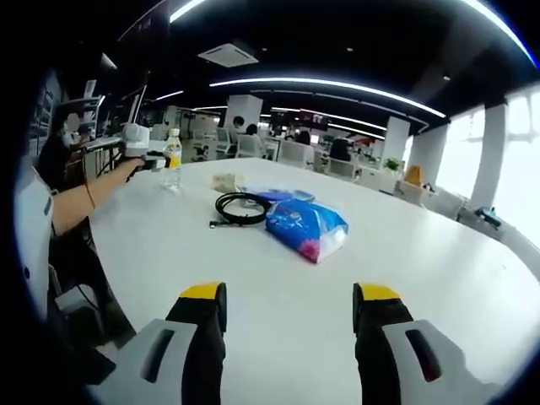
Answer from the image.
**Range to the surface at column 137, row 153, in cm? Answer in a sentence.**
The surface at column 137, row 153 sits 28.8 centimeters from the camera.

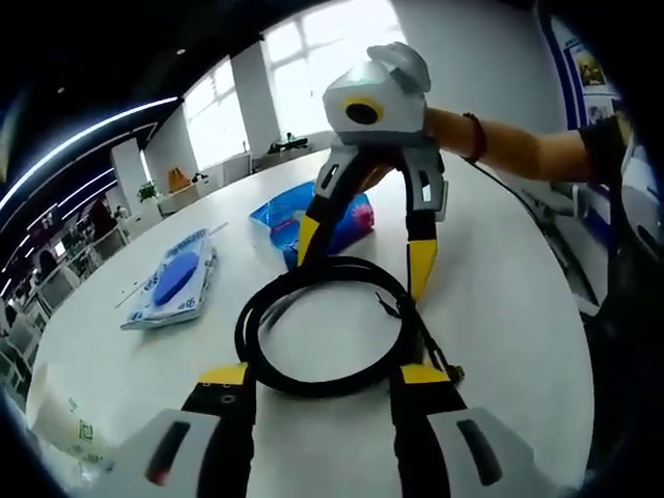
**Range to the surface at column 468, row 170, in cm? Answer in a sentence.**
The surface at column 468, row 170 sits 49.2 centimeters from the camera.

